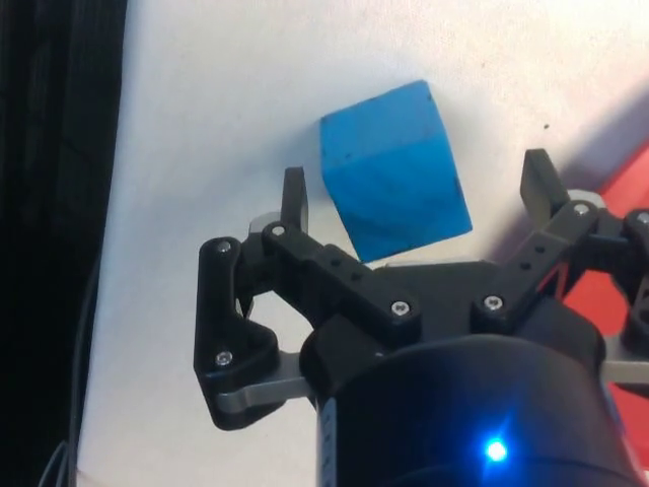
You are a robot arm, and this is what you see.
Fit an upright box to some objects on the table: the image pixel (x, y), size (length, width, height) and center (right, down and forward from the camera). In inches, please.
- blue cube: [388, 171], [1.9, 1.9, 2.0], [1.1, -1.3, 10.4] in

